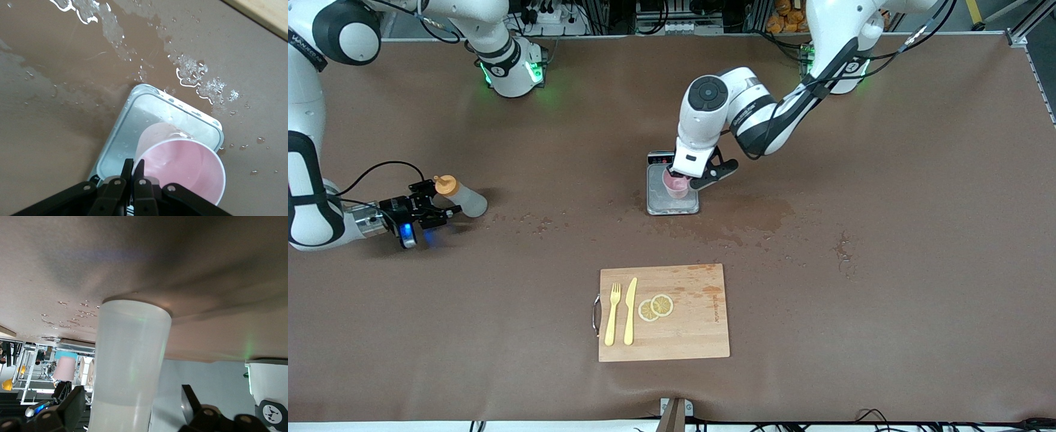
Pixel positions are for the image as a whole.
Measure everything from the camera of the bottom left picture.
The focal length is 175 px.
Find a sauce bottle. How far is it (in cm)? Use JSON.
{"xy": [131, 365], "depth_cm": 13.7}
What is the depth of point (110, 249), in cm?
7.9
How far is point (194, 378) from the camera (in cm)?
168.3
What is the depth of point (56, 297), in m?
0.162
